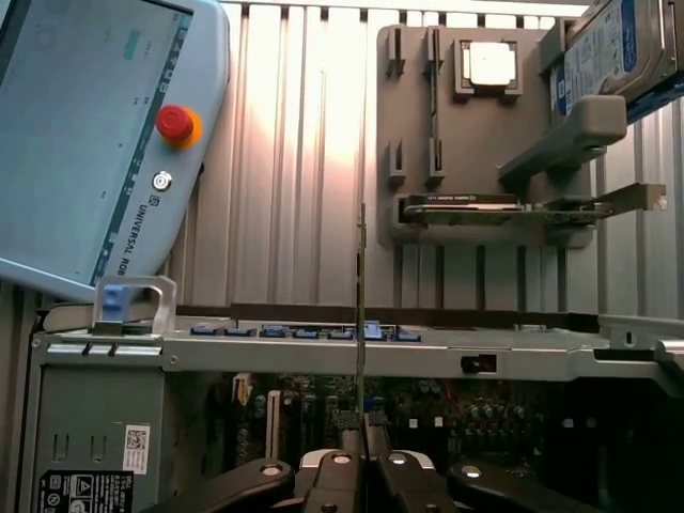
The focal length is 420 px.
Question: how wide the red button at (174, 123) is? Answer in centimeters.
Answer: 3 cm

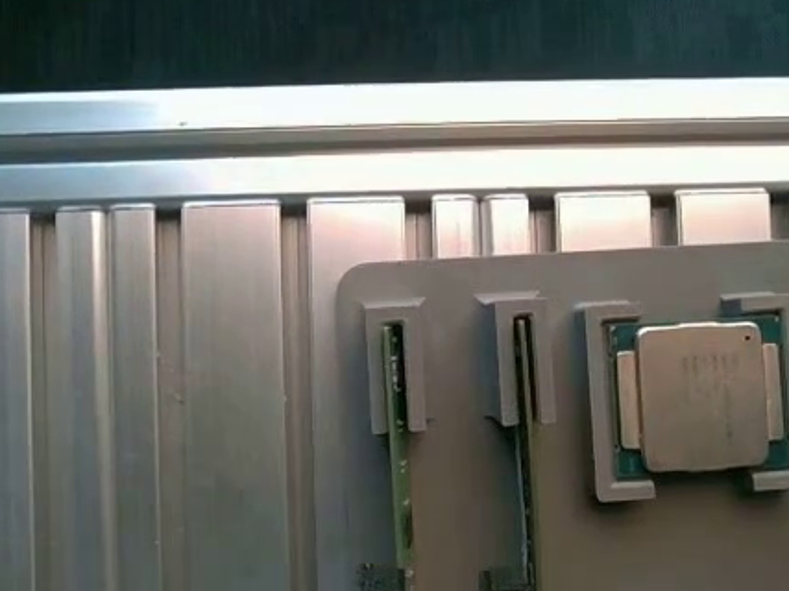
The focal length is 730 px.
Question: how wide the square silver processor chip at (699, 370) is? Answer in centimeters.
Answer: 4 cm

